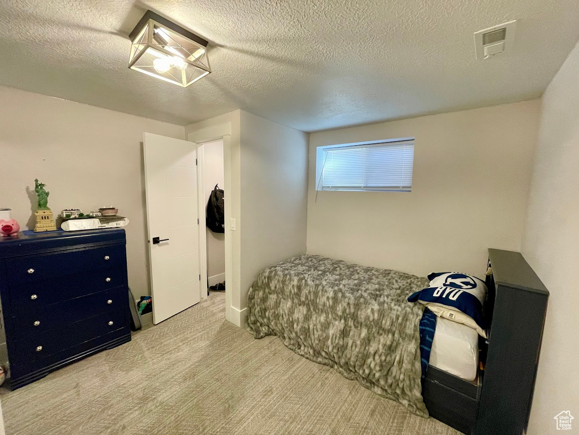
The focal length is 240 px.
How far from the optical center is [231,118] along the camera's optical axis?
2.51m

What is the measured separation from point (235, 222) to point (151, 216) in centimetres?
94

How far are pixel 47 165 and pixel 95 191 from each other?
0.42 metres

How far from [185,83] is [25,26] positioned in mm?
740

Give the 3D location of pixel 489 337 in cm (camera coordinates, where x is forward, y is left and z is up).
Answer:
(146, -124, -75)

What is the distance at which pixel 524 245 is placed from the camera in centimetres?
199

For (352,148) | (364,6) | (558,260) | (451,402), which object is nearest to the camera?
(364,6)

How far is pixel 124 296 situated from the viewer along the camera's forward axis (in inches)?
92.2

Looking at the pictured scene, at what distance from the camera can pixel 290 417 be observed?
1.64 m

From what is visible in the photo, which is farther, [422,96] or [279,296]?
[279,296]

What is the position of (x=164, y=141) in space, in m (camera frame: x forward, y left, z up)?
(2.68, 1.41, 0.86)

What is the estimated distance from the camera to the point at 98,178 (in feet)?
8.18

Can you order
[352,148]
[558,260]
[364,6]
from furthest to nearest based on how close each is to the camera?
[352,148], [558,260], [364,6]

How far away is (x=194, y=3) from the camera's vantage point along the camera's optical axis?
1.03 meters

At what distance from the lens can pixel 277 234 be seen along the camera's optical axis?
9.98 feet

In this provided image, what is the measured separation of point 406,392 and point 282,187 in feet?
7.57

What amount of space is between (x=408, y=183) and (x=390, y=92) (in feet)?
3.77

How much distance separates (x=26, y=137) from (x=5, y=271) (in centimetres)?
117

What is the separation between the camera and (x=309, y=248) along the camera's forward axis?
139 inches

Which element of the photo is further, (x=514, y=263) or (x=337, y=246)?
(x=337, y=246)

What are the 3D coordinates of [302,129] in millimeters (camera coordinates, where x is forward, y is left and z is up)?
(3146, -173, 1171)

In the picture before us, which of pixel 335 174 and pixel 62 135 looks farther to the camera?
pixel 335 174

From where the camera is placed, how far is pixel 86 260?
6.82 feet
